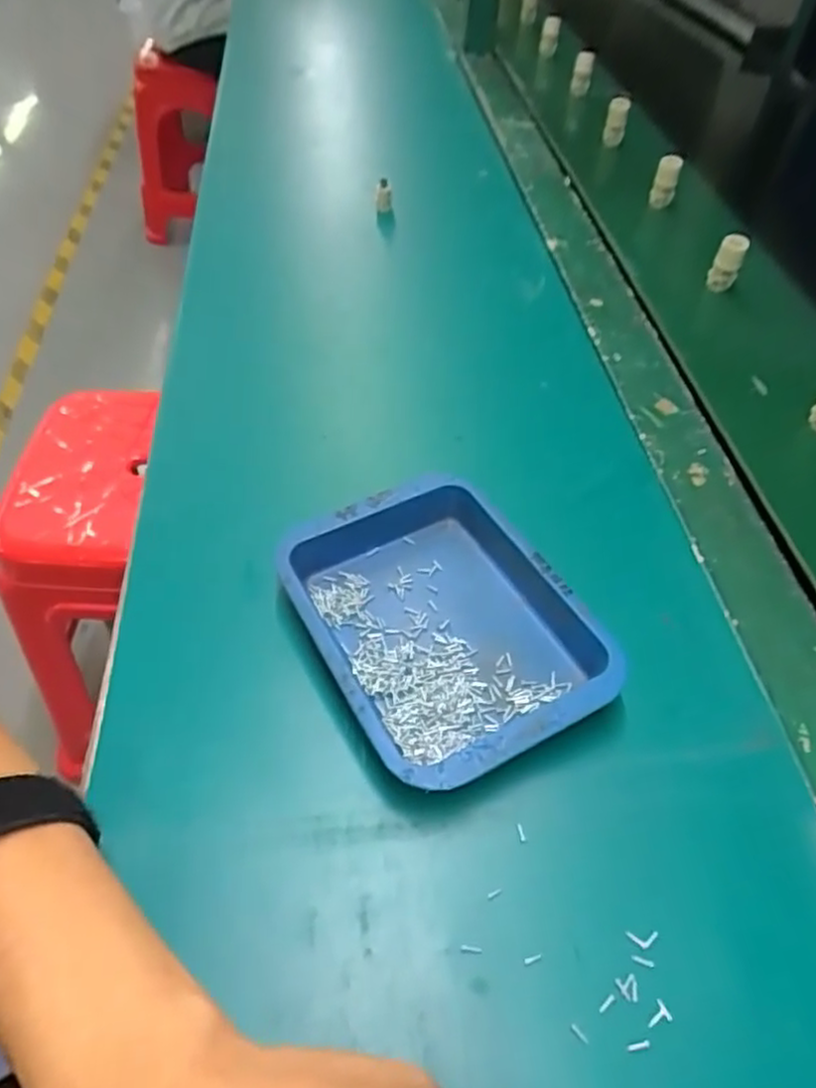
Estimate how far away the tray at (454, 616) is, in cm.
35.1
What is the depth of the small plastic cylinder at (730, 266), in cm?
58.1
